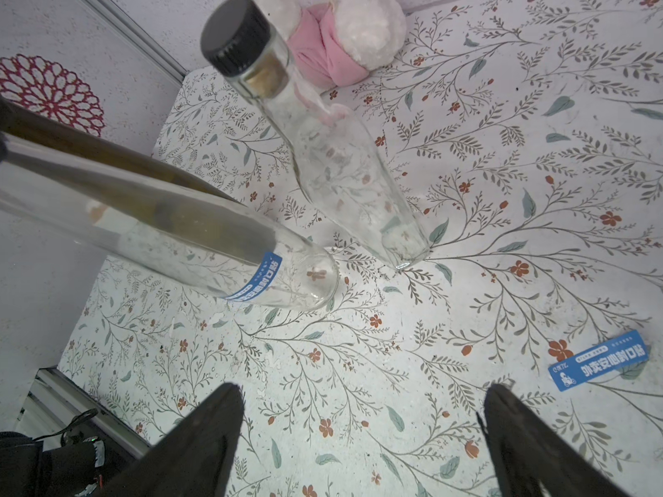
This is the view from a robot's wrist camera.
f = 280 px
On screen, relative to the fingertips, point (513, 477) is lower.
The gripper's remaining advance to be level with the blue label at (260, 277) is 13.5 centimeters.
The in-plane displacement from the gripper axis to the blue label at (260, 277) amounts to 8.8 centimeters to the left and 4.1 centimeters down.
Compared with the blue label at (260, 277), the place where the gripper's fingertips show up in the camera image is lower.
